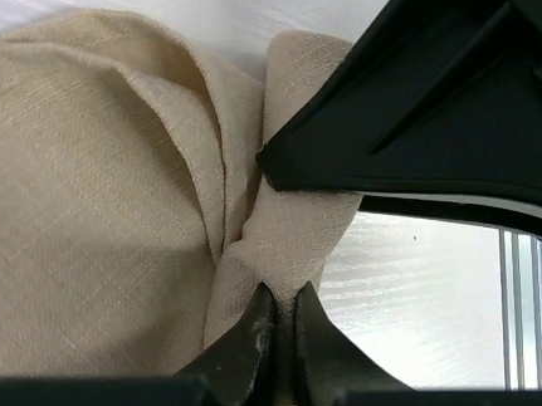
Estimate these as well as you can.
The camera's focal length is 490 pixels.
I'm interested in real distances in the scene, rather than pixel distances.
I want to know how far the spot at pixel (347,340) is from the spot at pixel (169,99). A rough figure will do.
Answer:
Roughly 9 cm.
Could you estimate how far the spot at pixel (533,136) is from the camera? A rough figure will do.
Answer:
Its depth is about 11 cm.
From this vantage point, how far off is the spot at pixel (347,340)? A rough figure will do.
Answer:
Close to 10 cm.
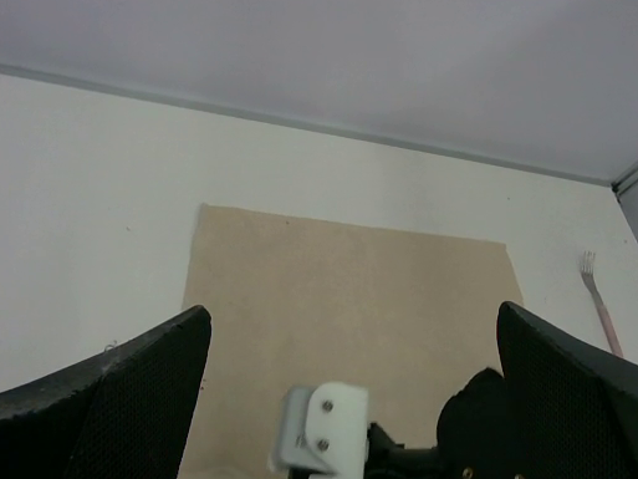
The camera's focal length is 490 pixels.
I want to know how far the spot at pixel (277,8) is from the spot at pixel (588,314). A rough figure will do.
Answer:
Roughly 67 cm.
Could you estimate how far the spot at pixel (464,171) is from the camera? A rough figure will do.
Answer:
Its depth is about 86 cm.
From this vantage point, how far off is the spot at pixel (277,8)? A rough figure will do.
Answer:
Close to 66 cm.
